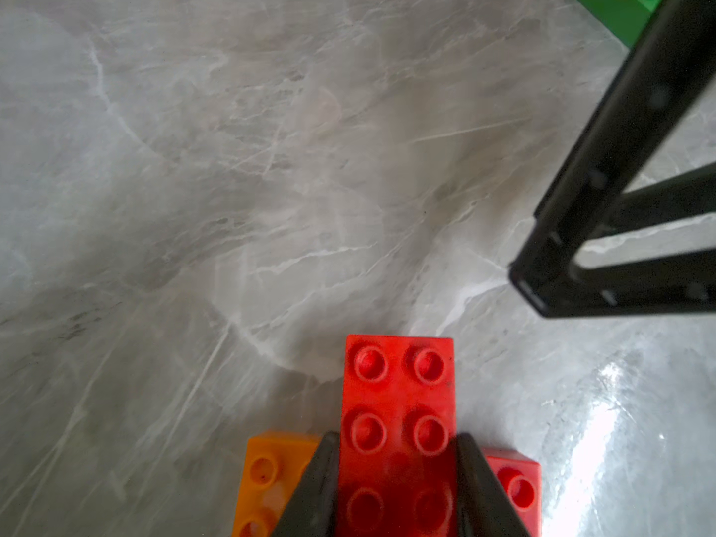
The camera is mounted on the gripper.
For a viewer looking at a mirror reflection of this photo, which item sits on the left-hand side, the red lego brick @ [395, 525] or the orange brick @ [280, 453]?

the red lego brick

A vertical partition drawn in the image halfway between the red lego brick @ [395, 525] and the orange brick @ [280, 453] splits the picture in two. Which part holds the orange brick @ [280, 453]: right or left?

left

